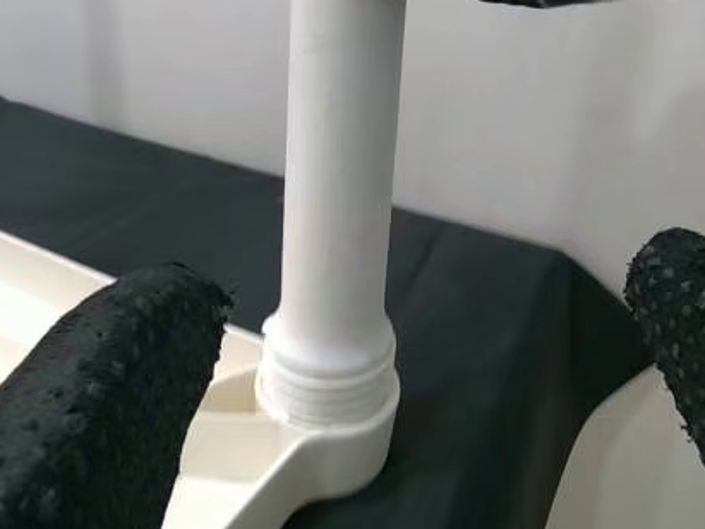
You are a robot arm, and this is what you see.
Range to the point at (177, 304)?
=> 3.4 inches
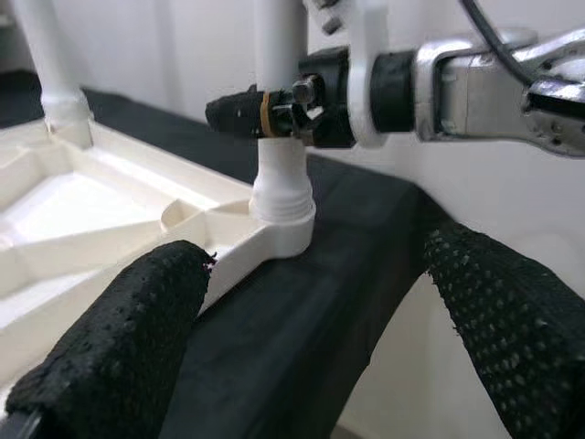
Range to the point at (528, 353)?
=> 2.6 inches
